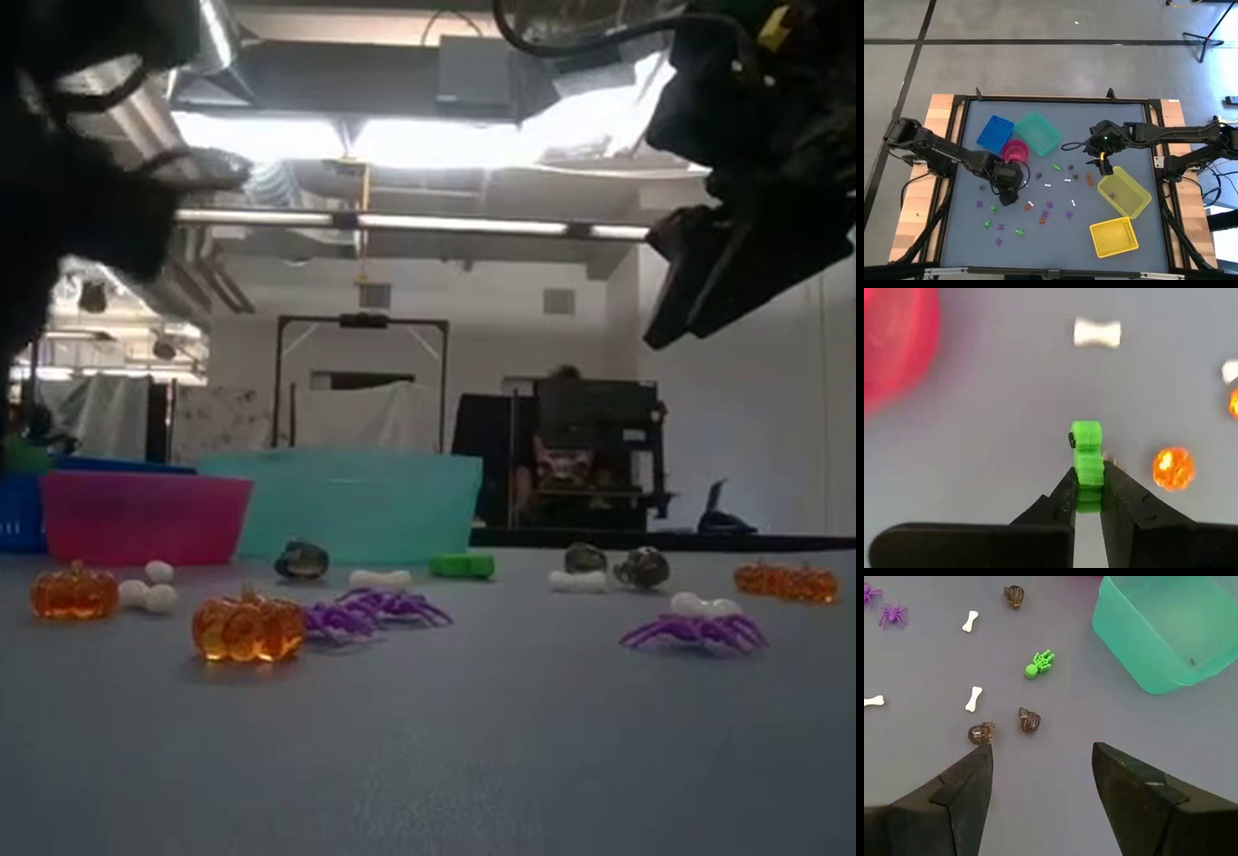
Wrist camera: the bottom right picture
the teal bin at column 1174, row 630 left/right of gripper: right
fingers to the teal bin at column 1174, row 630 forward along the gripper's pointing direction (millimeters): 199
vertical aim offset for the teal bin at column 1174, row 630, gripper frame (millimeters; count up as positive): +48
